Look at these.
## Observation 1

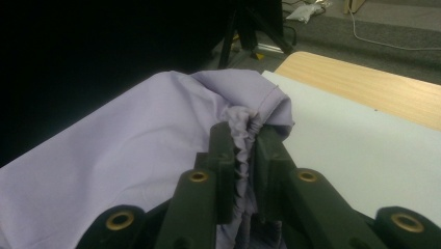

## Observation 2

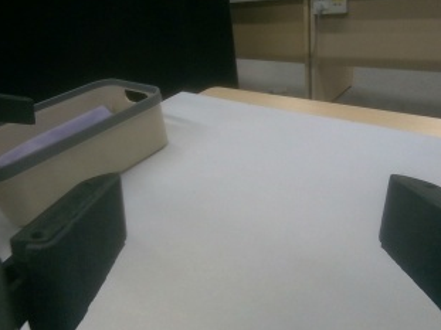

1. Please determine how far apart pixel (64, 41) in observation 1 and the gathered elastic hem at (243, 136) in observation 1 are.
99.5 cm
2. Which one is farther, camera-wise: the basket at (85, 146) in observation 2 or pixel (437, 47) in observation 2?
Pixel (437, 47) in observation 2
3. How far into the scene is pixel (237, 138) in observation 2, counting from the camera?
48.7 cm
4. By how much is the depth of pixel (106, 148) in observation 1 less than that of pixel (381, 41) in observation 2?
132.6 cm
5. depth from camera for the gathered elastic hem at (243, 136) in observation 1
9.2 cm
